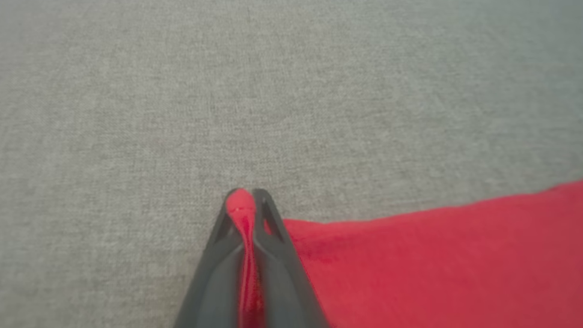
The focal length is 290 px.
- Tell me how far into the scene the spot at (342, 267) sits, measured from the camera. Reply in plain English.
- Close to 0.084 metres.
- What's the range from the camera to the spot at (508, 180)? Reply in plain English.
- Somewhere near 0.111 metres.
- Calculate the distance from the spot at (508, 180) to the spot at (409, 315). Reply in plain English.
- Close to 0.065 metres.
